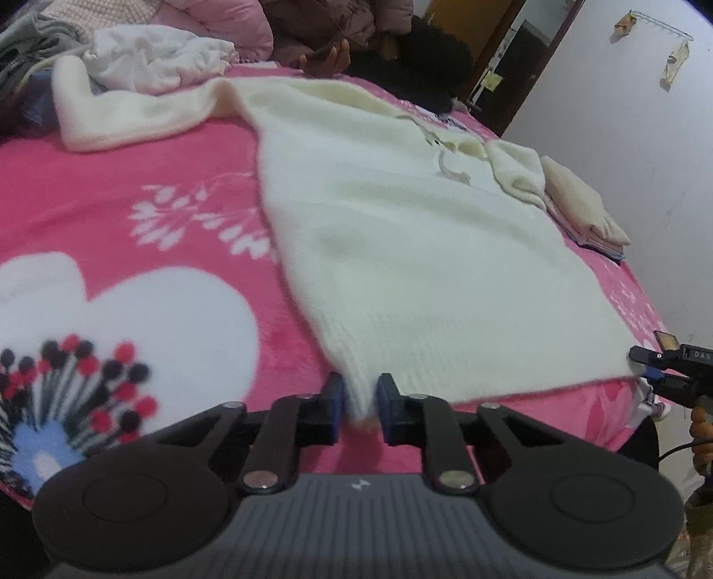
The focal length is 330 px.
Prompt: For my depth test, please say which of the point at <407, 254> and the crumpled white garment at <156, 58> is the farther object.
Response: The crumpled white garment at <156, 58>

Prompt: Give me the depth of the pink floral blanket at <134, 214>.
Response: 7.0 inches

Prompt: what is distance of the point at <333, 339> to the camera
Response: 6.4 inches

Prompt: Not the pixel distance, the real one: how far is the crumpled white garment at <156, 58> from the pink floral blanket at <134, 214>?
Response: 14.4 inches

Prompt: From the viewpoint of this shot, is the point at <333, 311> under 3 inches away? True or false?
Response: False

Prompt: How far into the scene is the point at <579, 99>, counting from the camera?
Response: 51.3 inches

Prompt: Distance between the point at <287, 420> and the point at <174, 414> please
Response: 2.8 inches

